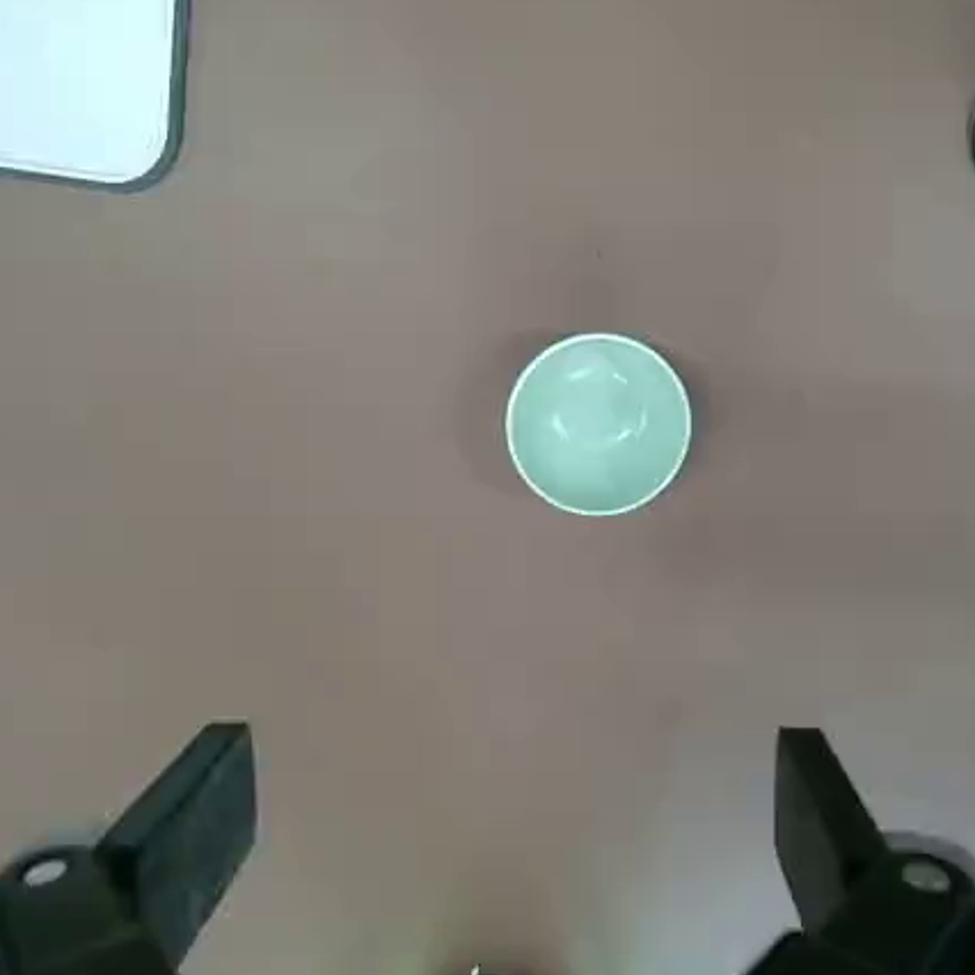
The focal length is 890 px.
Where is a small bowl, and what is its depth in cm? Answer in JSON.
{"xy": [598, 424], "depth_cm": 61.8}
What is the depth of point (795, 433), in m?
0.637
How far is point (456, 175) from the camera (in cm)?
59.7
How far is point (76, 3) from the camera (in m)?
0.565
